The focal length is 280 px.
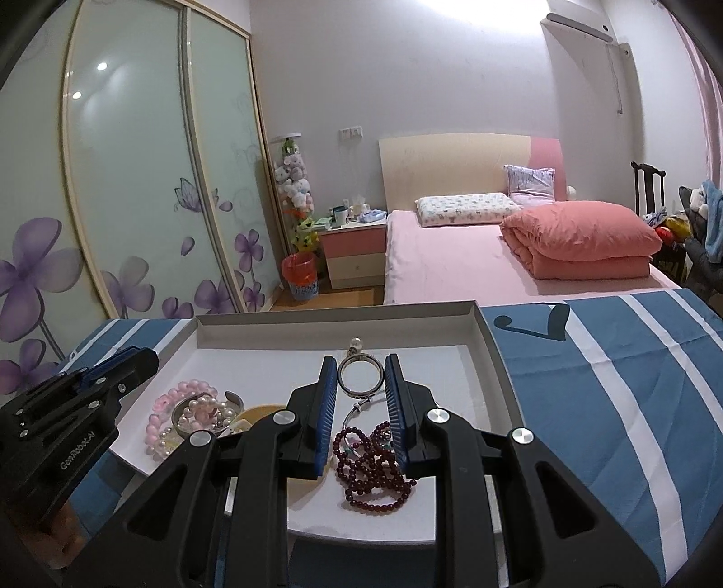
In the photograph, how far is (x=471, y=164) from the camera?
1763mm

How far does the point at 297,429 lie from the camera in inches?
2.97

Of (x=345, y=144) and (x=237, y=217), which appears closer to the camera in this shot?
(x=237, y=217)

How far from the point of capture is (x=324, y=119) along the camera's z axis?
5.914 feet

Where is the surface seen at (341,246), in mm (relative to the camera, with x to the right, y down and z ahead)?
(-136, -322, 1897)

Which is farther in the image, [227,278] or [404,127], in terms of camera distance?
[404,127]

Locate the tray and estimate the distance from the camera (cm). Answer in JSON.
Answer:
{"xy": [486, 338], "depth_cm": 21.4}

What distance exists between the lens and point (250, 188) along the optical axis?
175.0cm

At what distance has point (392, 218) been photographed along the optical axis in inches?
73.62

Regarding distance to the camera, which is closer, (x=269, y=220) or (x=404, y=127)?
(x=404, y=127)

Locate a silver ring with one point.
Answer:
(359,380)

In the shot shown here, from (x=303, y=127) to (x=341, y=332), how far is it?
6.842 ft

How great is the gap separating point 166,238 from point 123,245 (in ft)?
0.849

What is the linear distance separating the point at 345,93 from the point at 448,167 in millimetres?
947

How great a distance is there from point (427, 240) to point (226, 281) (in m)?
1.160

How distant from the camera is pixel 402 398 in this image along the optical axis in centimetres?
8.9

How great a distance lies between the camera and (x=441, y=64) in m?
1.486

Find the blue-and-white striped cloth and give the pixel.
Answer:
(609, 384)

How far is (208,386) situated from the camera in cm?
22.9

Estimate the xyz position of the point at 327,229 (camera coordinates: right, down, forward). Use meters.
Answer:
(-0.230, -0.444, 1.881)
